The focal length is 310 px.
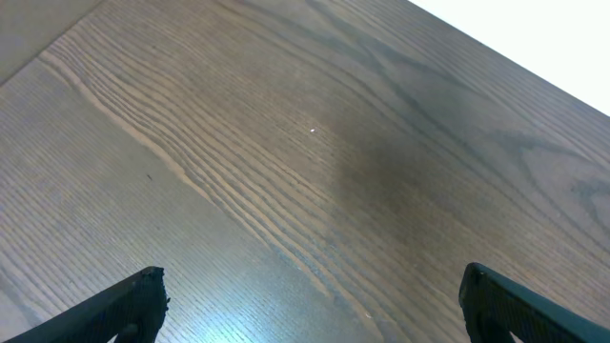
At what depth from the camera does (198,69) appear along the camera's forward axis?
0.371 meters

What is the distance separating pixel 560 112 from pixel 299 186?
316mm

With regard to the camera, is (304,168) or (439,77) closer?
(304,168)

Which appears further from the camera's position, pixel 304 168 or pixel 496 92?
pixel 496 92

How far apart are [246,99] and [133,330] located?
0.306 metres

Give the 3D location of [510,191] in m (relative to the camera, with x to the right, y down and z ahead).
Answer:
(0.220, 0.020, 0.331)

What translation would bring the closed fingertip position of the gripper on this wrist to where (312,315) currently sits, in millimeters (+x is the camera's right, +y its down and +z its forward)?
(6, 105, 202)

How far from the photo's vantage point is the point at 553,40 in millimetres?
368

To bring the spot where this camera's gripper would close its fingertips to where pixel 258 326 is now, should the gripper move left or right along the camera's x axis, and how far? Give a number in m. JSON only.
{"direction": "left", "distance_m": 0.045}

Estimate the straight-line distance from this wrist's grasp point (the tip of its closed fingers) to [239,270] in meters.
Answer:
0.233

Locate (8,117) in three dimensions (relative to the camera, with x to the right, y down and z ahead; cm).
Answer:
(-34.4, -6.3, 35.3)

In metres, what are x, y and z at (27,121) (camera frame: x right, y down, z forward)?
(-0.322, -0.058, 0.352)

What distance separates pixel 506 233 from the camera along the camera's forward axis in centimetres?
31.9

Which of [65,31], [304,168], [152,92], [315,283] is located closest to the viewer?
[315,283]

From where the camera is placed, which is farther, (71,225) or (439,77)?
(439,77)

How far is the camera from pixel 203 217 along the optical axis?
1.059 ft

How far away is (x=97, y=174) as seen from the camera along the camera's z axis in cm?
33.5

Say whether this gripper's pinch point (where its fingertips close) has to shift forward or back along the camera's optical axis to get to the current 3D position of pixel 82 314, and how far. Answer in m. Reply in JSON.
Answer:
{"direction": "back", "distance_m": 0.030}

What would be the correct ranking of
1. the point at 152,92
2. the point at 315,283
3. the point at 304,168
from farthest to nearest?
the point at 152,92, the point at 304,168, the point at 315,283

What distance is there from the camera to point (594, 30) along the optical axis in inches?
14.32

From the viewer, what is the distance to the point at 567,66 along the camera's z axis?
36.7cm

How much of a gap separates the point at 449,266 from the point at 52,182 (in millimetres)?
428

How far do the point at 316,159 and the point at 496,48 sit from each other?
0.267 m

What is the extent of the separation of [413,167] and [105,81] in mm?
373

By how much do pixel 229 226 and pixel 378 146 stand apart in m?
0.183

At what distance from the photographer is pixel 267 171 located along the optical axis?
33.7 cm

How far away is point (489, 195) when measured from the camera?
12.99 inches
